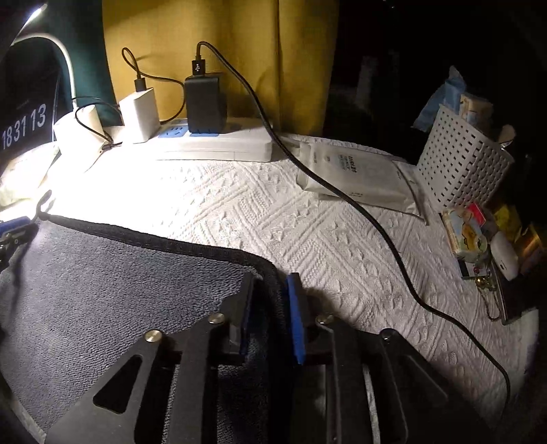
Locate a white packet and estimate the distance from the camera (centimeters). Return JSON.
Answer: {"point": [359, 178], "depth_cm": 19}
In this photo, does the spot at (108, 329) lie less than 20 cm from the point the shot was taken from? Return JSON.
Answer: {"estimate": true}
